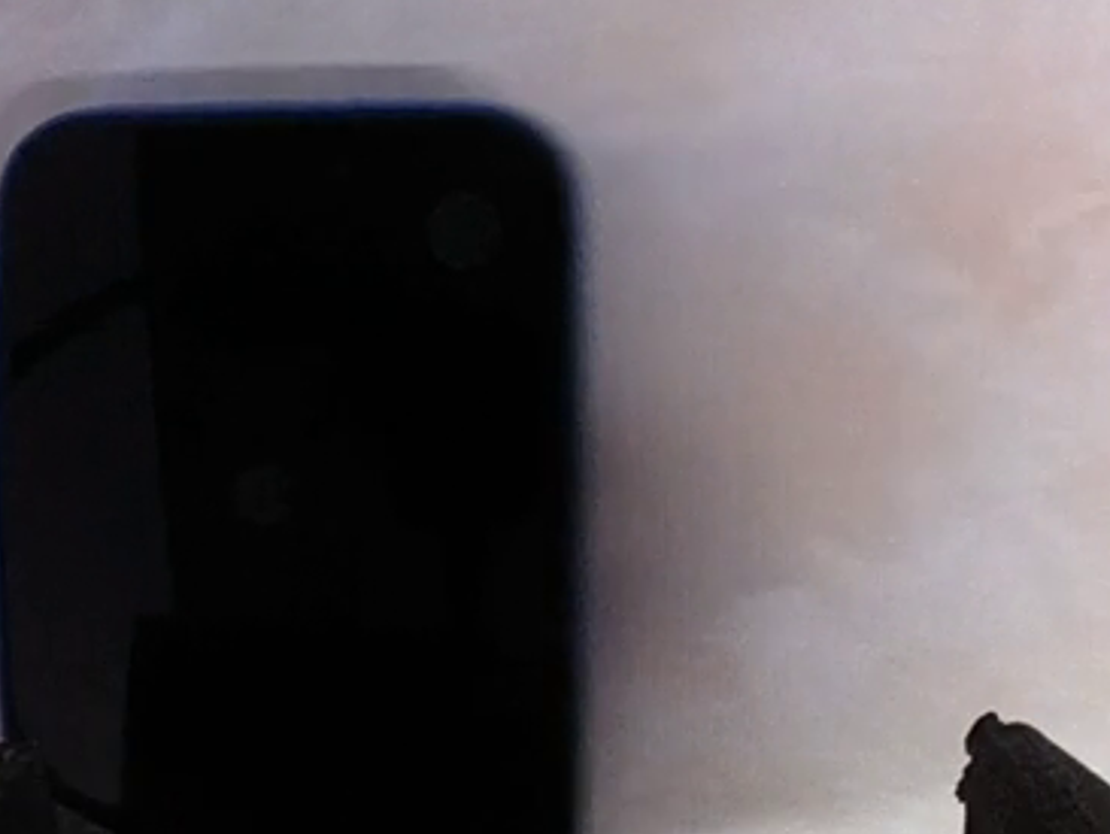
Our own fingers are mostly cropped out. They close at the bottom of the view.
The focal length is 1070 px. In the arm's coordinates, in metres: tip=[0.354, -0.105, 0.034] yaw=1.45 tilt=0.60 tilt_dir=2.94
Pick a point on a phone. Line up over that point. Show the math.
Phone: at (289, 365)
Where the gripper would land: (499, 742)
Offset right in the picture ≈ -0.024 m
Offset up in the picture ≈ 0.044 m
Picture right, in the arm's axes = (cos(yaw), sin(yaw)) = (cos(1.45), sin(1.45)) = (0.121, 0.993)
Picture up, in the arm's axes = (-sin(yaw), cos(yaw)) = (-0.993, 0.121)
Move = offset right * picture right + offset up * picture up = -0.024 * (0.121, 0.993) + 0.044 * (-0.993, 0.121) = (-0.047, -0.019) m
Target = tip + move = (0.354, -0.105) + (-0.047, -0.019) = (0.307, -0.124) m
Distance to move = sqrt((-0.047)^2 + (-0.019)^2) = 0.051 m
Lined up to begin with (within 0.02 m)? 0.051 >= 0.02, so no
